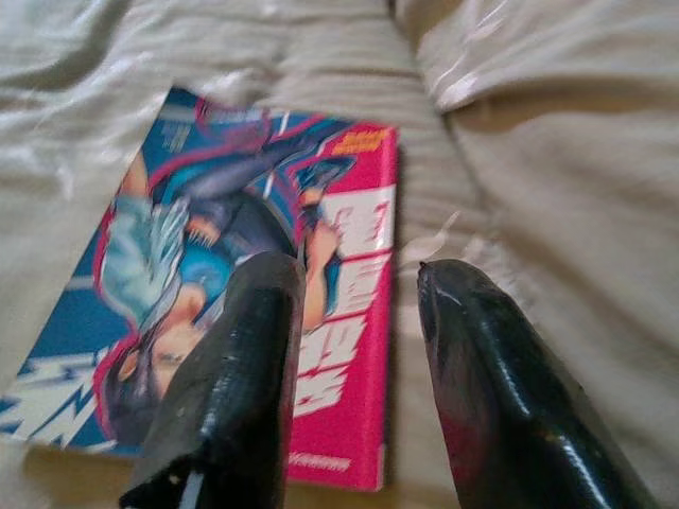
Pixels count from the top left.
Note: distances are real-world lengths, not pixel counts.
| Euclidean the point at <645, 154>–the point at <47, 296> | 0.265 m |
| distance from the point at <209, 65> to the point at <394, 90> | 0.140 m |
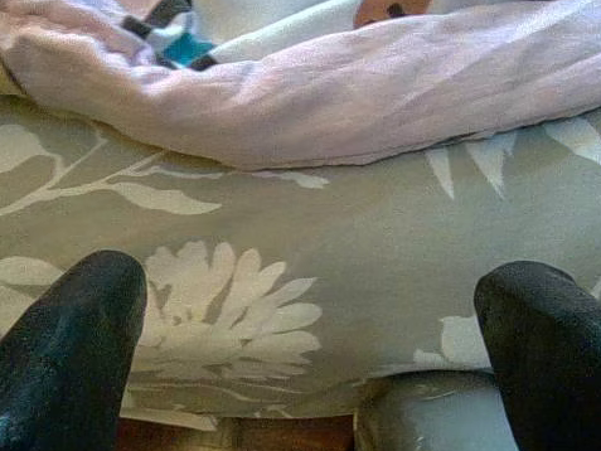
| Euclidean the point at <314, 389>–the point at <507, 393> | 0.185 m |
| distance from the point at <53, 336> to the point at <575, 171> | 0.208 m |
